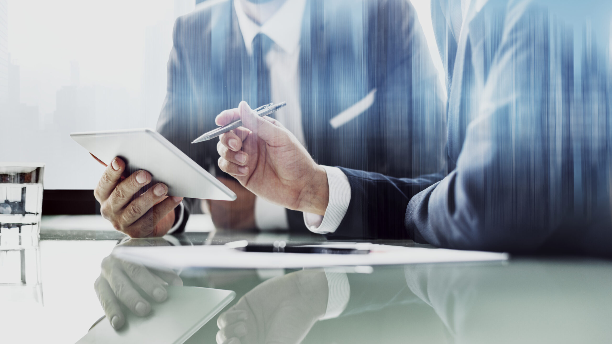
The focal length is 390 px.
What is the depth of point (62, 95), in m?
0.704
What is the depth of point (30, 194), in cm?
42.3
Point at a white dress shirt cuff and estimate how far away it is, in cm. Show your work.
Location: (332, 204)
Edge pixels: (320, 233), (343, 172)
Span in the image = √((343 − 320)² + (233 − 172)²) = 65 px
Real span ≈ 8.4 cm
Distance = focal length × real span / span in the image = 390 × 8.4 / 65 = 50.4 cm
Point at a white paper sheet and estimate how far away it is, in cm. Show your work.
Location: (294, 258)
Edge pixels: (116, 255), (508, 255)
Span in the image = 508 − 116 = 392 px
Real span ≈ 38.4 cm
Distance = focal length × real span / span in the image = 390 × 38.4 / 392 = 38.2 cm
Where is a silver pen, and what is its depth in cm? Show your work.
Location: (239, 122)
Edge pixels: (191, 142), (284, 101)
Span in the image = √((284 − 191)² + (142 − 101)²) = 102 px
Real span ≈ 12.8 cm
Distance = focal length × real span / span in the image = 390 × 12.8 / 102 = 48.9 cm
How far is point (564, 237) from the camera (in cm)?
40.2
